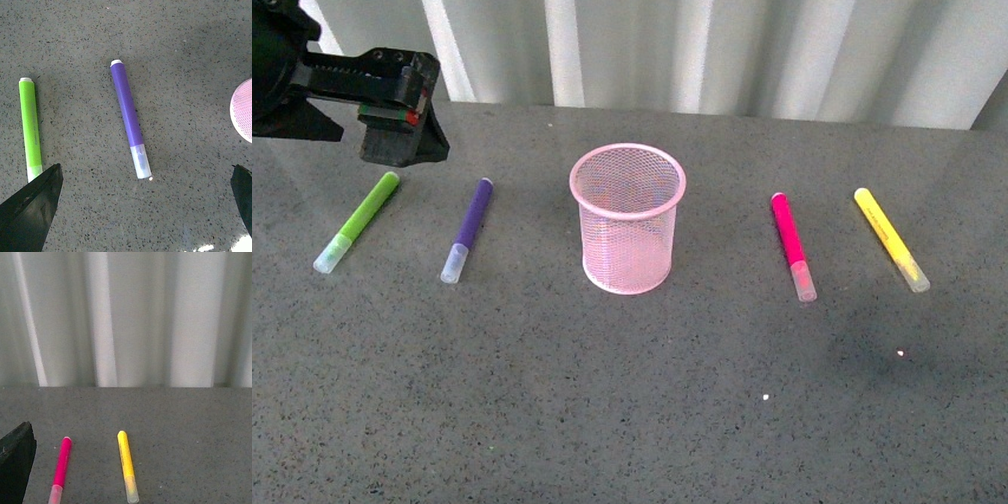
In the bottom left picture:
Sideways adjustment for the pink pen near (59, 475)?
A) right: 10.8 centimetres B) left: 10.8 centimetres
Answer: B
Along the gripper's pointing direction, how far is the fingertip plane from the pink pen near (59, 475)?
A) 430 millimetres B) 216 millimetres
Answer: B
